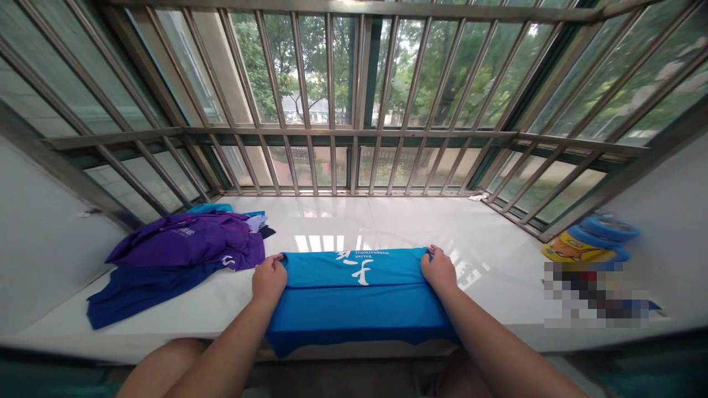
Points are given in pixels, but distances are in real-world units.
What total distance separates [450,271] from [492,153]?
2.711ft

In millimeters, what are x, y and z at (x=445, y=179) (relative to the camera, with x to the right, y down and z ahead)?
(526, -100, 932)

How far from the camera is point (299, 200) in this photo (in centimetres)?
97.8

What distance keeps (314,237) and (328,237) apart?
106mm

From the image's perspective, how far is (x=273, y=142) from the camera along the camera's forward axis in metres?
0.799

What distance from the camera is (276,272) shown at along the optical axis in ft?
1.480

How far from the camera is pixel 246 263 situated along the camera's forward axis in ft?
1.775

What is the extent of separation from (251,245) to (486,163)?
1207mm

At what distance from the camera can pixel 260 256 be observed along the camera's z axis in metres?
0.574

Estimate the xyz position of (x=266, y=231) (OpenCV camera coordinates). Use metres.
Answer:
(-0.322, 0.198, 0.672)

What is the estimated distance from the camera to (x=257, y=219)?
2.324 ft

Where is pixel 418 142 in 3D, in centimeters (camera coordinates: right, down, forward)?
(31.1, -30.0, 76.8)

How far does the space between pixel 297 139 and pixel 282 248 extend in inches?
41.79

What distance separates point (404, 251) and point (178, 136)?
41.52 inches

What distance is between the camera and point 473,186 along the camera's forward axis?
3.310 ft

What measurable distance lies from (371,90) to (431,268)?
837 mm

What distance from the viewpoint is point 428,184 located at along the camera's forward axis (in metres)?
0.942

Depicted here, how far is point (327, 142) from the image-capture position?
80.4cm
